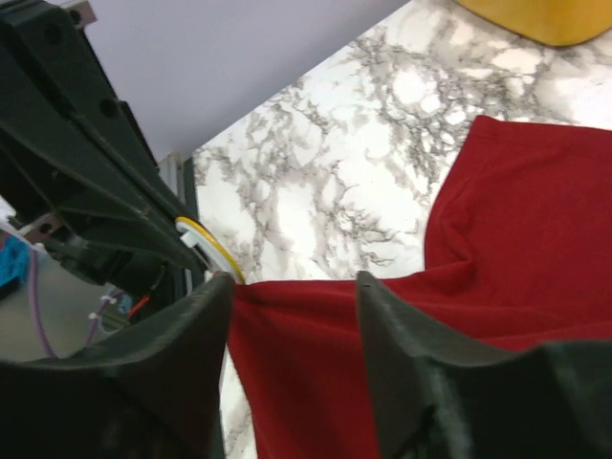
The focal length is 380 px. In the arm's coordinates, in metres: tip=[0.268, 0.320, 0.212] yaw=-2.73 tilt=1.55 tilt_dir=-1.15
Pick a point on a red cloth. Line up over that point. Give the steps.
Red cloth: pixel (514, 276)
Spot straight below the gripper: (415, 398)
Gap right in the image: about 0.096 m
Gap up in the image: about 0.078 m
Image right, in the arm's axes = (cos(yaw), sin(yaw)) = (cos(-2.73), sin(-2.73)) = (-0.916, -0.400)
Image up, in the arm's axes = (-sin(yaw), cos(yaw)) = (0.400, -0.916)
Move = gap right * image right + gap up * image up = 0.096 * (-0.916, -0.400) + 0.078 * (0.400, -0.916) = (-0.057, -0.110) m
Target = tip + move = (0.268, 0.320) + (-0.057, -0.110) = (0.211, 0.210) m
Length of the move = sqrt((-0.057)^2 + (-0.110)^2) = 0.124 m
Already lined up (within 0.02 m)? 0.124 >= 0.02, so no
